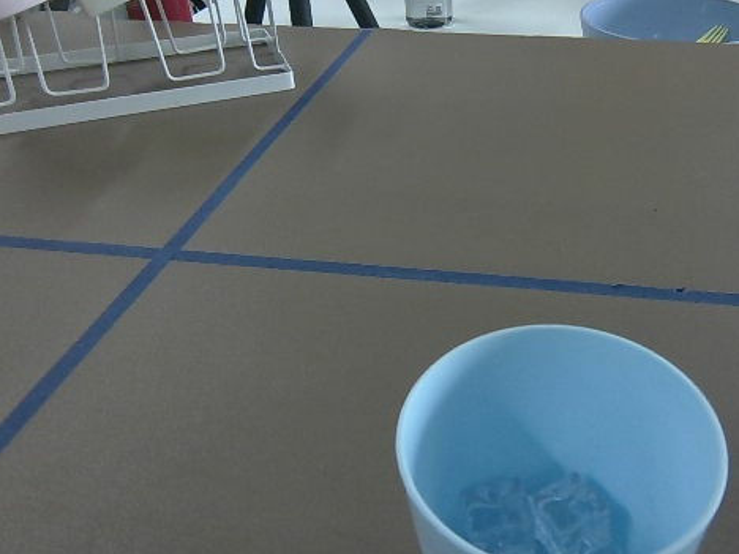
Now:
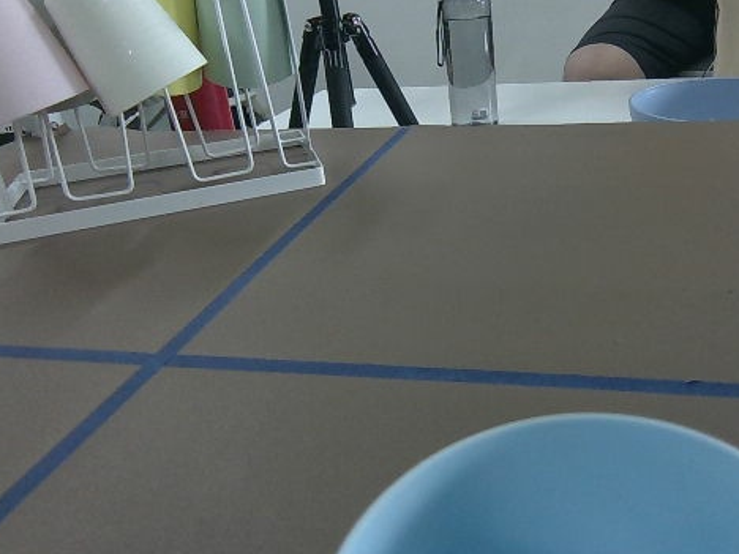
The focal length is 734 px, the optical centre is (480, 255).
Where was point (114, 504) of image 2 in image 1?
[152, 375]
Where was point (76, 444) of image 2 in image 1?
[107, 326]
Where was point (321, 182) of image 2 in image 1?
[291, 86]
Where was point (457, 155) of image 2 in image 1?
[418, 63]
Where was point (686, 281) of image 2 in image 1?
[620, 199]
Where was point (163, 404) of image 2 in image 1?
[177, 294]
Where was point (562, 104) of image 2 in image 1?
[515, 3]
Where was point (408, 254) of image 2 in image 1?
[378, 164]
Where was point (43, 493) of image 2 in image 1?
[88, 365]
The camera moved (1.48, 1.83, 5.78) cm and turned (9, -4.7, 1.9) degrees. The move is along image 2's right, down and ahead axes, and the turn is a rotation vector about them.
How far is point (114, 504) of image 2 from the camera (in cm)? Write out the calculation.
Same point in image 1: (152, 375)
Lens distortion: small
Without the rotation = (152, 375) rotated by (-9, 4.7, -1.9) degrees = (217, 502)
Disparity in x = 217 - 114 = 103 px
Pixels from centre = 217 - 480 = -263 px
Depth = (focal length · move right - pixels from centre · move ahead) / disparity = (734 · 1.48 - (-263) · 5.78) / 103 = (1086.32 - (-1520.14)) / 103 = 2606.46 / 103 = 25.3 cm
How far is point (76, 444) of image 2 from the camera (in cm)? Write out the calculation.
Same point in image 1: (107, 326)
Lens distortion: small
Without the rotation = (107, 326) rotated by (-9, 4.7, -1.9) degrees = (175, 452)
Disparity in x = 175 - 76 = 99 px
Pixels from centre = 175 - 480 = -305 px
Depth = (focal length · move right - pixels from centre · move ahead) / disparity = (734 · 1.48 - (-305) · 5.78) / 99 = (1086.32 - (-1762.9)) / 99 = 2849.22 / 99 = 28.8 cm
